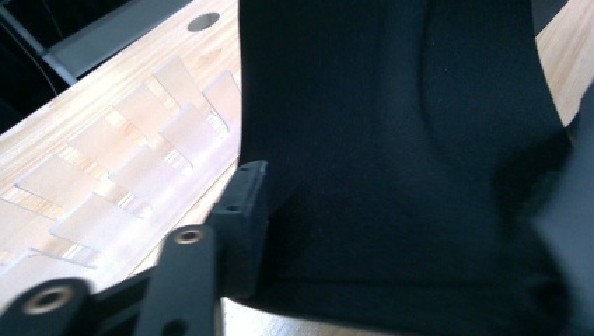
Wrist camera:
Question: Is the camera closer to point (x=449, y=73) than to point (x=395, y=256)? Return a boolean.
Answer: false

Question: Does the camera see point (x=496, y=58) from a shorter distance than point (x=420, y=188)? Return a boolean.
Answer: false

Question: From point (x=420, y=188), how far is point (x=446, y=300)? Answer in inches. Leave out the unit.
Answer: 1.3

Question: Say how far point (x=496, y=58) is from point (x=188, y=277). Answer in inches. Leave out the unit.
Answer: 6.0

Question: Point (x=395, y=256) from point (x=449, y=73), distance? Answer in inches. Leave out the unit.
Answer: 3.6

